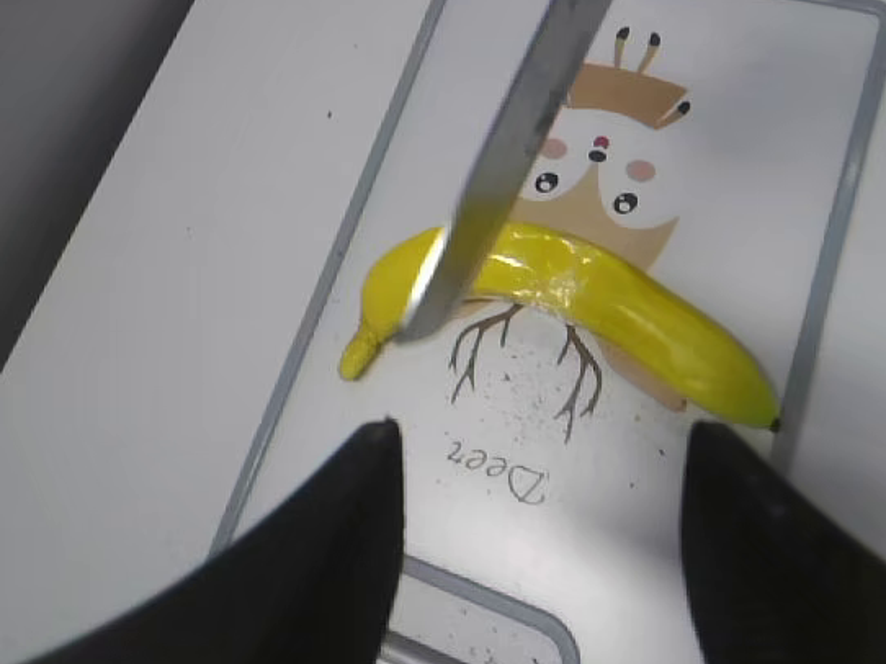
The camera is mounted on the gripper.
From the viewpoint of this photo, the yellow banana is 33cm away.
